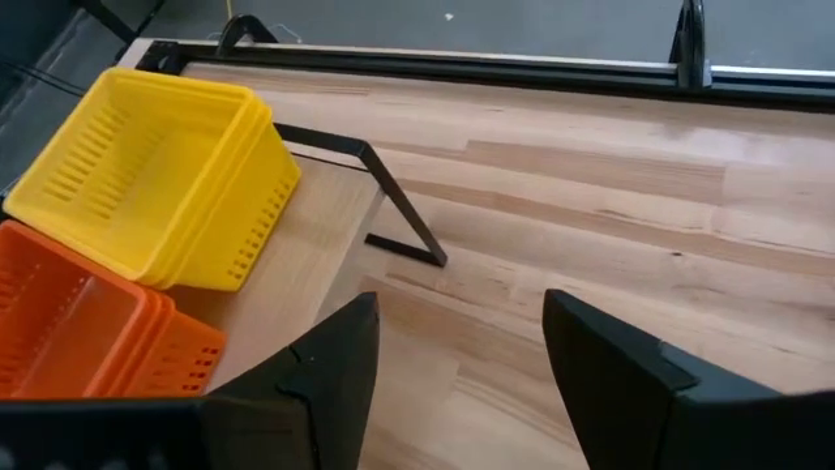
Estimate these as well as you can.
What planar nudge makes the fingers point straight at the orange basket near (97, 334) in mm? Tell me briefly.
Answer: 226 mm to the left and 102 mm down, roughly.
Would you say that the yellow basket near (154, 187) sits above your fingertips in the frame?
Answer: Yes.
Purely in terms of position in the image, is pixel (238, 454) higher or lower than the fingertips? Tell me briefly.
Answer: In the image, pixel (238, 454) appears lower than the fingertips.
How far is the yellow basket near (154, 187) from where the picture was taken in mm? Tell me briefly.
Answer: Roughly 308 mm from the viewpoint.
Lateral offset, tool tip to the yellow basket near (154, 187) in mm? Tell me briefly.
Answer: It's 208 mm to the left.
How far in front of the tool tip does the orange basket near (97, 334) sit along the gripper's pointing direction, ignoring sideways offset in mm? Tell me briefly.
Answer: Roughly 140 mm.
